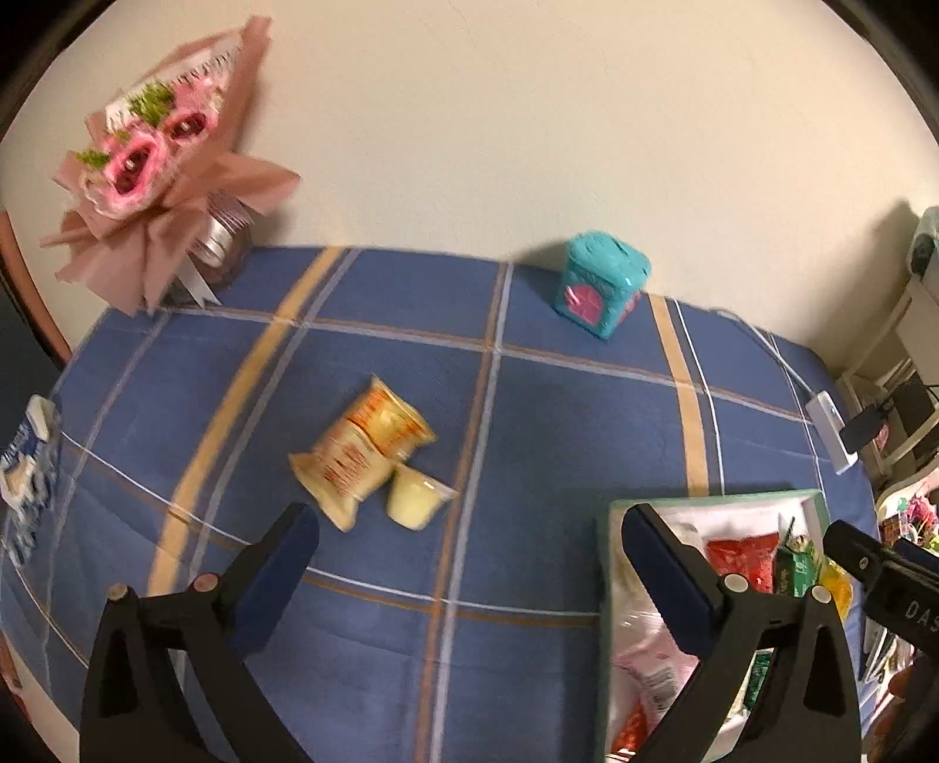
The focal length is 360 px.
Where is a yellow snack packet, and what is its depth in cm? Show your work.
Pixel: (380, 433)
Opposite edges: (334, 424), (387, 479)
Size in the image = sqrt((387 - 334)**2 + (479 - 424)**2) = 76 px
Actual size ~ 5.5 cm
Depth = focal length * actual size / size in the image = 360 * 5.5 / 76 = 26.1 cm
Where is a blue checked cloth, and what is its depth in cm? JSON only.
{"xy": [448, 642], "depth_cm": 19.9}
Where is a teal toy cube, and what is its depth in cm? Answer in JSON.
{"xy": [604, 276], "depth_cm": 30.8}
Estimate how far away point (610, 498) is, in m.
0.265
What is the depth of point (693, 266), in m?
0.386
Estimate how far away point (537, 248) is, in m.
0.415
